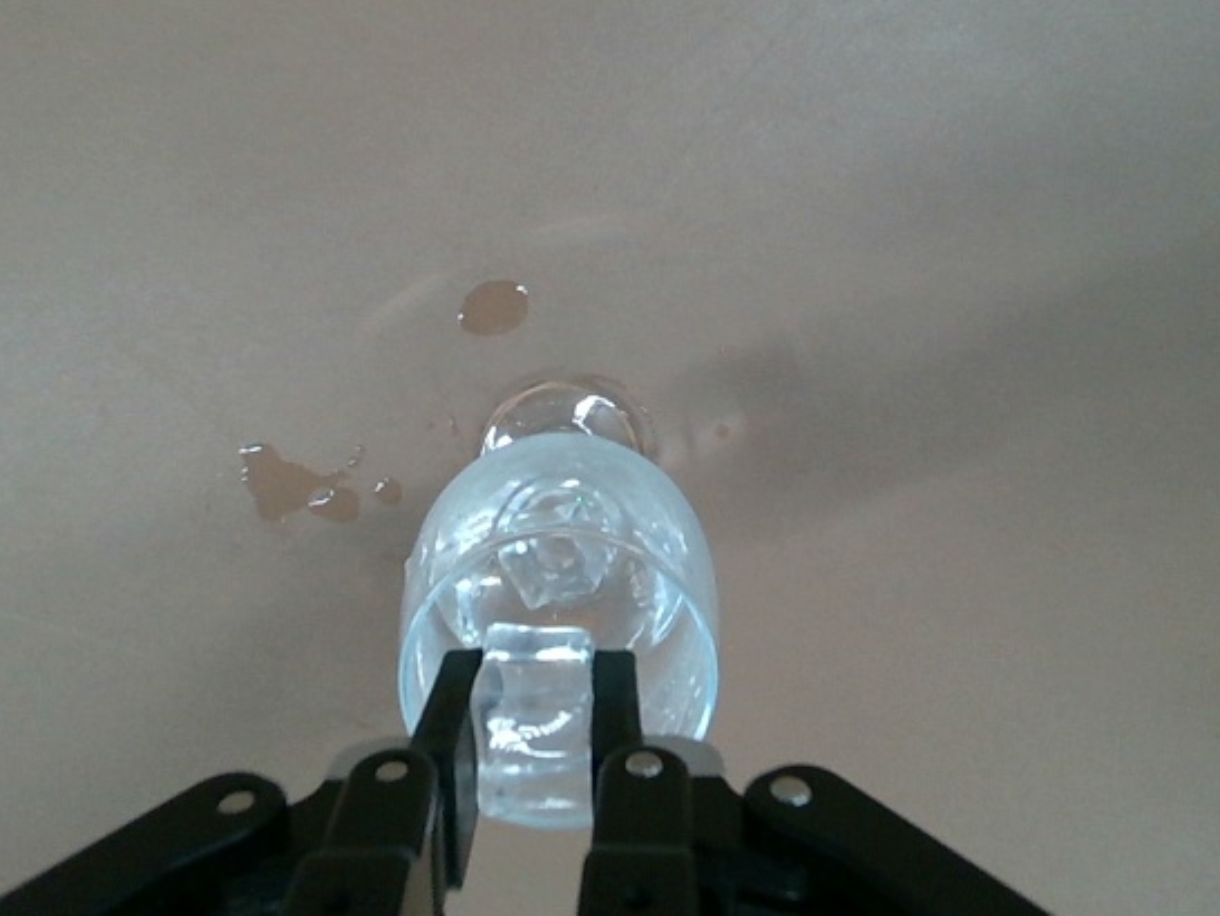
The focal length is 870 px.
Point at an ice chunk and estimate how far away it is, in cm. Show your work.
Location: (535, 729)
Edges: (530, 827), (533, 628)
Apparent size = √((533 - 530)² + (827 - 628)²) = 199 px
True size ≈ 3.4 cm
Depth = focal length × true size / apparent size = 870 × 3.4 / 199 = 14.9 cm
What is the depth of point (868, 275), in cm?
35.8
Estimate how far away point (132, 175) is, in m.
0.345
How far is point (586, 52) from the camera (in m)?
0.343
